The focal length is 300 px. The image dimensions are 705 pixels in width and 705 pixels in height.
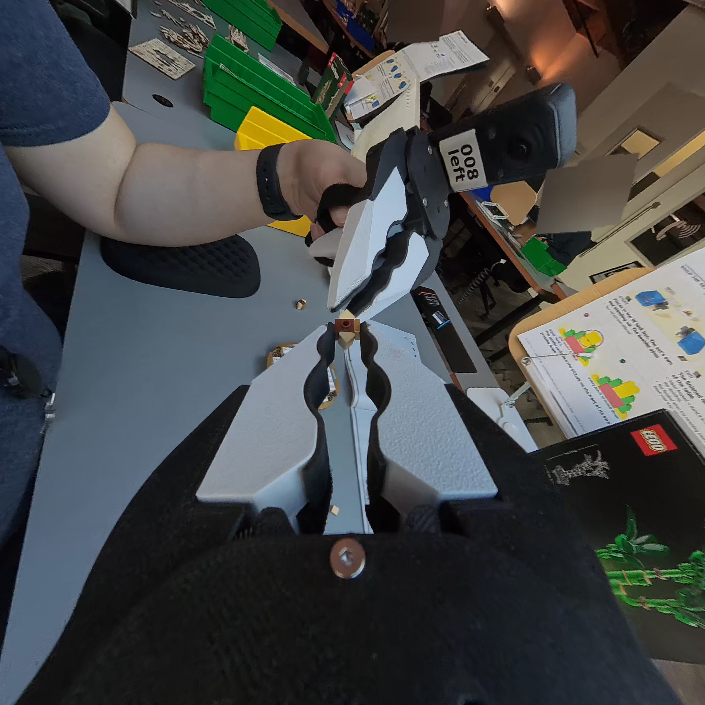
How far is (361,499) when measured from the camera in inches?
13.97

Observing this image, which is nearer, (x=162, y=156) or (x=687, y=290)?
(x=162, y=156)

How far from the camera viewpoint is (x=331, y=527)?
0.319 meters

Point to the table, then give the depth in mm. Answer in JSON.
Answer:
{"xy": [160, 343], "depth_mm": 325}

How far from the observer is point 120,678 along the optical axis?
39 mm

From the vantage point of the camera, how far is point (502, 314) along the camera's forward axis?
10.382ft

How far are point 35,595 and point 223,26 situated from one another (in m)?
1.620

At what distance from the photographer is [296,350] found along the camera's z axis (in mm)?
112

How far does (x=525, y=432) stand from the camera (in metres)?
0.639

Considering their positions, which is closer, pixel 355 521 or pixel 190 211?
pixel 190 211

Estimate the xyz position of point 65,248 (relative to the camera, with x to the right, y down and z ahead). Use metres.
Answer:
(-0.352, -0.128, 0.362)

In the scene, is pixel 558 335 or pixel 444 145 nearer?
pixel 444 145

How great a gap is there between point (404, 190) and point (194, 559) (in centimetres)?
20.5

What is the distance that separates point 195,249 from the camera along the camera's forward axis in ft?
1.308

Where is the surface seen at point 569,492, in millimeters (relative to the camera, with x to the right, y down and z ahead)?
(251, 163, 342)

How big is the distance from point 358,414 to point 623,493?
0.300 meters

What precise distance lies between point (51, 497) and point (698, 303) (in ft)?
2.448

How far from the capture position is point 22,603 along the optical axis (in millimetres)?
188
